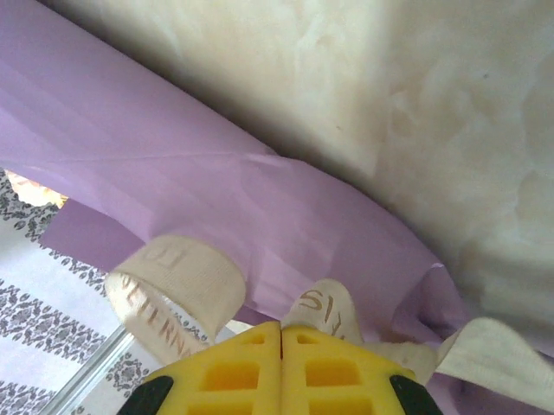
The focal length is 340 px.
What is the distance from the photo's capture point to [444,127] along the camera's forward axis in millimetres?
97

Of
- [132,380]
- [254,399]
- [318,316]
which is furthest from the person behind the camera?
[132,380]

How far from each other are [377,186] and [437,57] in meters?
0.06

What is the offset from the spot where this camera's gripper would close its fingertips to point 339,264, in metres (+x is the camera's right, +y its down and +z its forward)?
(0.022, -0.016, 0.031)

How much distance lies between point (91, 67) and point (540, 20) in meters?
0.15

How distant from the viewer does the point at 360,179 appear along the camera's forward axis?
0.14 m

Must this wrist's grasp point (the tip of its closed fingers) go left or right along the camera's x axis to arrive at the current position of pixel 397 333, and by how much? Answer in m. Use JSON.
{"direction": "right", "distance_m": 0.042}

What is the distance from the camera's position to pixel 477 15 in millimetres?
74

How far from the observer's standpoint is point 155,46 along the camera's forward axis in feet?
0.50

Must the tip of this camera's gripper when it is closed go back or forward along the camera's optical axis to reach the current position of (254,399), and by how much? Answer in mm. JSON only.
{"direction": "back", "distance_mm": 36}

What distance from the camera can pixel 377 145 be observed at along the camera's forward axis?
117mm

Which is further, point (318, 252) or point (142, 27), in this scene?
point (142, 27)

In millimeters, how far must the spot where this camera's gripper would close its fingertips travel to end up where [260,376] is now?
29

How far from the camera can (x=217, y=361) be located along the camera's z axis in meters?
0.07

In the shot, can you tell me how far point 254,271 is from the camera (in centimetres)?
13.1

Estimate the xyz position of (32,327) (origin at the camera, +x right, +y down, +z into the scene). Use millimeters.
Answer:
(-423, 201, 582)

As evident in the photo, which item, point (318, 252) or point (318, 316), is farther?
point (318, 252)

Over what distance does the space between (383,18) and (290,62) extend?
3.6 cm

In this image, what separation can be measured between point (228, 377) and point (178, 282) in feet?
0.17

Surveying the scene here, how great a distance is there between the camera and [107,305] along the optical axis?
72.8cm

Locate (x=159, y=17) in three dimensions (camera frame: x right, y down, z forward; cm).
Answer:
(-4.7, -7.8, 13.6)

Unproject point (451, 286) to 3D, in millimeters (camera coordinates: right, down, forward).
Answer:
(67, 29, 130)

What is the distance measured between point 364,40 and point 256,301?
0.10 meters

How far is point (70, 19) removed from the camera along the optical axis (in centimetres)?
18.0

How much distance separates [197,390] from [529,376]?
0.363ft

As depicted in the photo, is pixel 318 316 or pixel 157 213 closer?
pixel 318 316

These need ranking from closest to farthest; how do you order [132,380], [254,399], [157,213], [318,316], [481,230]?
[254,399]
[318,316]
[481,230]
[157,213]
[132,380]
